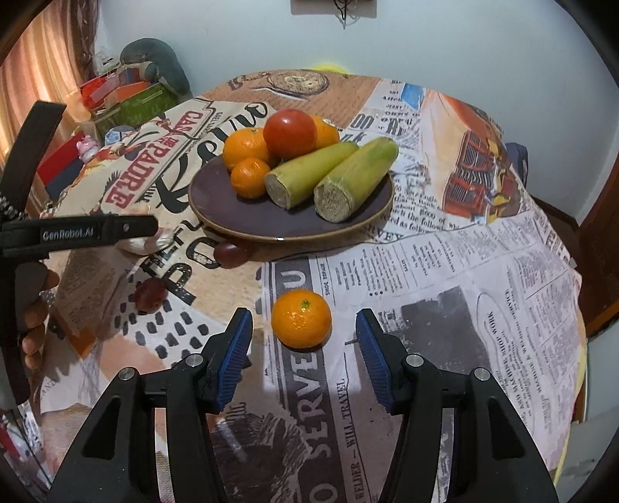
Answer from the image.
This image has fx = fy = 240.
I want to know how far point (416, 259) is from the camera. Tell me briefly. Answer: In this image, the depth of point (416, 259) is roughly 170 mm.
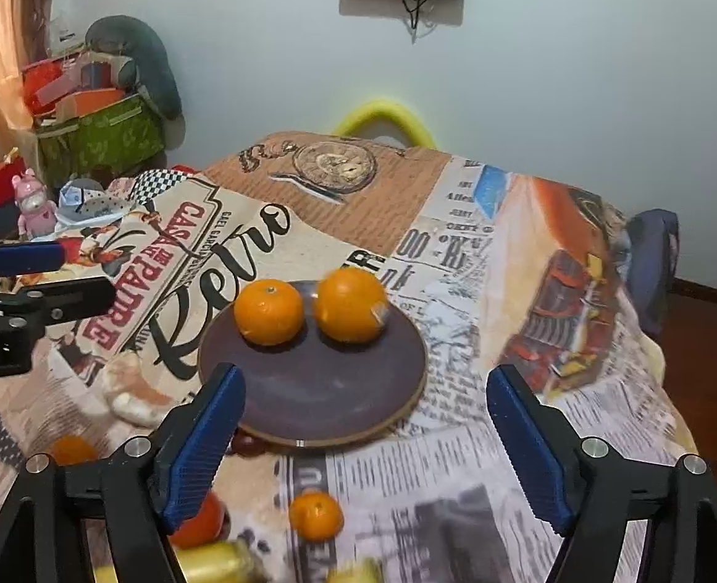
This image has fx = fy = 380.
I want to know how far point (74, 386) is from the camera. Tell me briefly. Answer: In this image, the depth of point (74, 386) is roughly 276 mm.
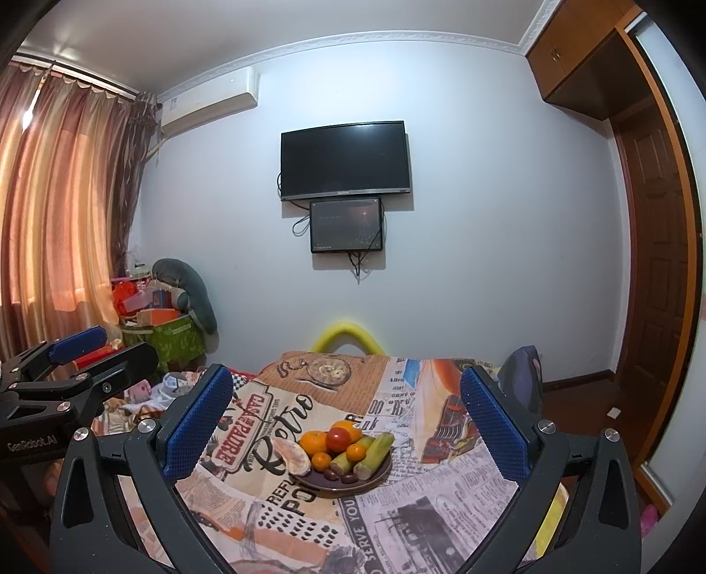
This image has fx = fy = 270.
I want to know how far point (502, 412) is from the camera. Tell me briefly. Answer: In this image, the depth of point (502, 412) is roughly 79 mm.
